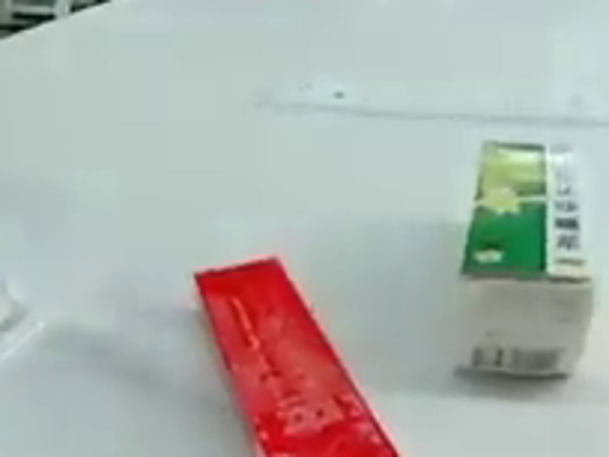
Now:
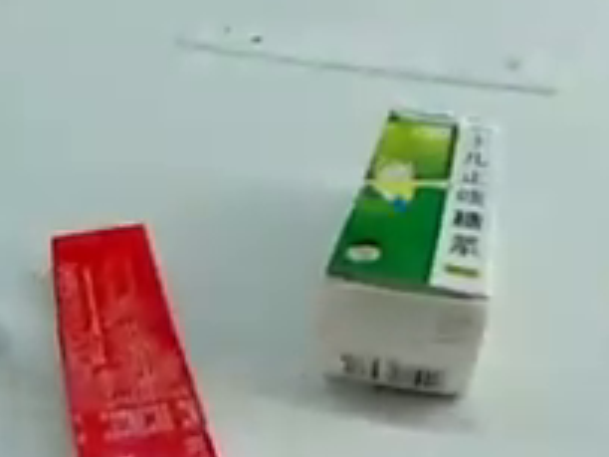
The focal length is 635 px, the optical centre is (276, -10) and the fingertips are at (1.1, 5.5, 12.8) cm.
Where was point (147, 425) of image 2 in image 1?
[319, 418]
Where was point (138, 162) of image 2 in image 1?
[251, 205]
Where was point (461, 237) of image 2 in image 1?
[564, 237]
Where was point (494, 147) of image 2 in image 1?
[575, 169]
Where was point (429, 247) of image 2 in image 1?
[540, 247]
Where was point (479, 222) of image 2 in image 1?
[576, 226]
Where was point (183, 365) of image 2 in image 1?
[340, 368]
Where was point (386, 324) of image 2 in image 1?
[514, 312]
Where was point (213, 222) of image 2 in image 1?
[334, 252]
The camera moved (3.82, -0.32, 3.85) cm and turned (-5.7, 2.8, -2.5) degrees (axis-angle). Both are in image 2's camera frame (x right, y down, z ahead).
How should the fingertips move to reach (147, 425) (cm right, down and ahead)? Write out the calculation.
Same point in image 1: (319, 418)
Lens distortion: too large to triangulate
Depth ≈ 14.8 cm
Right of the camera ≈ -3.7 cm
Down from the camera ≈ 12.5 cm
Offset = (right, down, depth) - fingertips = (-3.7, 12.5, 14.8) - (1.1, 5.5, 12.8) = (-4.8, 7.0, 2.0) cm
Would the fingertips close on that exact spot? no
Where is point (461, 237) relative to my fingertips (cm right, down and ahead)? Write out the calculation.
Same point in image 1: (564, 237)
Lens distortion: too large to triangulate
Depth ≈ 19.0 cm
Right of the camera ≈ 6.0 cm
Down from the camera ≈ 8.1 cm
Offset = (right, down, depth) - fingertips = (6.0, 8.1, 19.0) - (1.1, 5.5, 12.8) = (4.9, 2.6, 6.2) cm
Would the fingertips close on that exact spot? no
